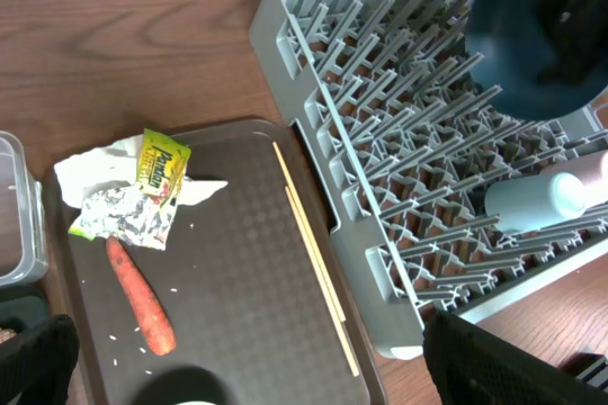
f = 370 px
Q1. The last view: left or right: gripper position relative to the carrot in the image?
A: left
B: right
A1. B

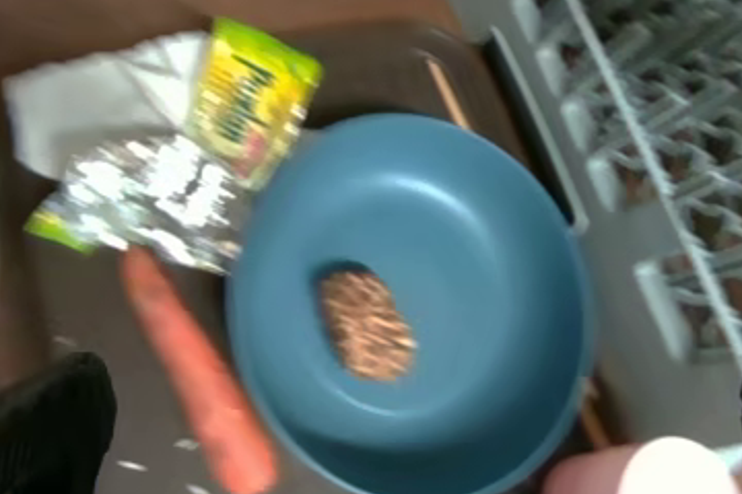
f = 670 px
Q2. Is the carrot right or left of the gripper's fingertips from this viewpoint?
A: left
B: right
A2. A

